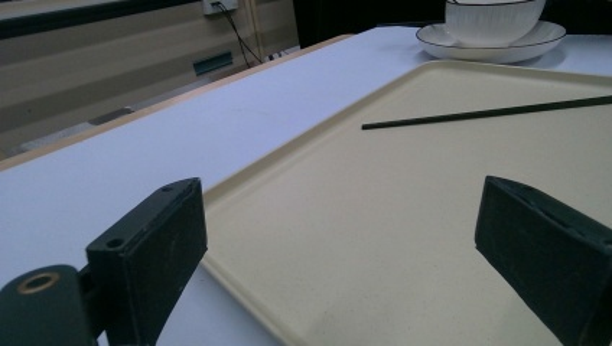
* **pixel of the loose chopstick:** <492, 114>
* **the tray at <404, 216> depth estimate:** 196 mm
